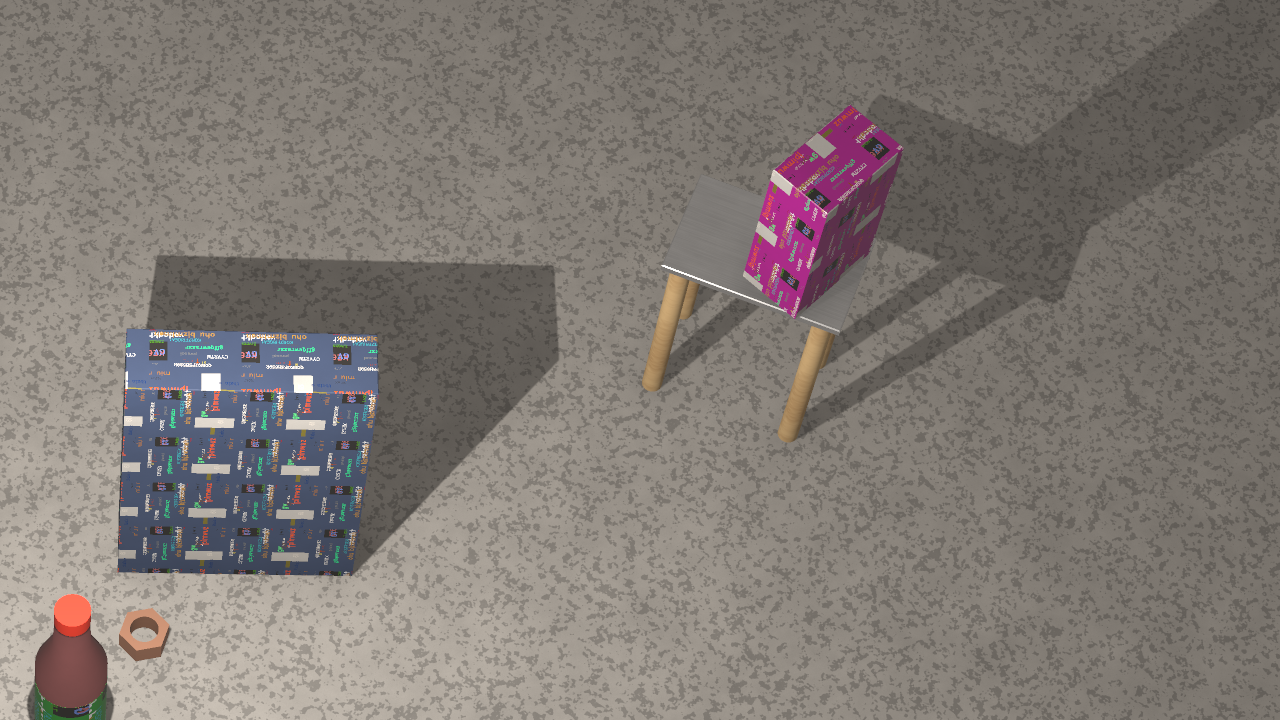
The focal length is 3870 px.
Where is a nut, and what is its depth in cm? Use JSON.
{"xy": [144, 621], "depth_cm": 338.9}
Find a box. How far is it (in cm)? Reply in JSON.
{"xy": [244, 451], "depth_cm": 325.7}
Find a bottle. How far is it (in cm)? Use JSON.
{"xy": [71, 667], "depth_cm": 318.2}
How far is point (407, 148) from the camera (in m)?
3.708
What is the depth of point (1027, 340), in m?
3.687
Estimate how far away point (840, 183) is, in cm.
329.6
